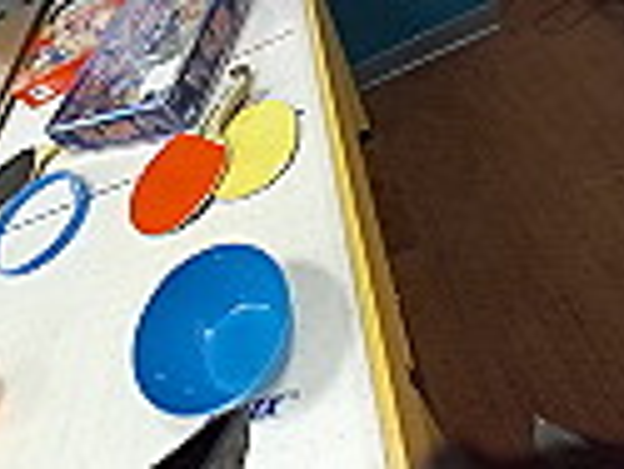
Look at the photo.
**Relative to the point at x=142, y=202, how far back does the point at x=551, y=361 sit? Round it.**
36 cm

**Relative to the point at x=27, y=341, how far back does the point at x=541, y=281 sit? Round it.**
51 cm

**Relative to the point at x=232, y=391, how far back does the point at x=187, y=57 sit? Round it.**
25 cm

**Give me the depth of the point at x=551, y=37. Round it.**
148 cm

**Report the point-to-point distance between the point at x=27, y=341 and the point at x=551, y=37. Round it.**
167 cm

